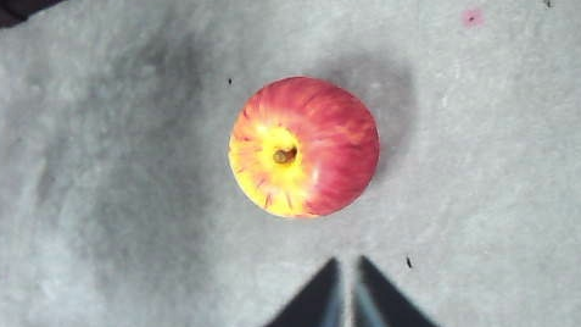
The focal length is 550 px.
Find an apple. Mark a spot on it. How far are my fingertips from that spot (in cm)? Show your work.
Where the fingertips would meet: pixel (350, 270), depth ~ 13.4 cm
Apple: pixel (305, 138), depth ~ 25.7 cm
Forward = object depth - fingertip depth = 25.7 - 13.4 = 12.3 cm
Right of the fingertips ~ -2.1 cm
Down from the fingertips ~ -3.8 cm
Straight-line distance = sqrt(forward**2 + right**2 + down**2) = sqrt(12.3**2 + (-2.1)**2 + (-3.8)**2) = 13.0 cm
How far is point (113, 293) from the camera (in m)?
0.395
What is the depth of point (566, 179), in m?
0.264
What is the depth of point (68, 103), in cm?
43.0
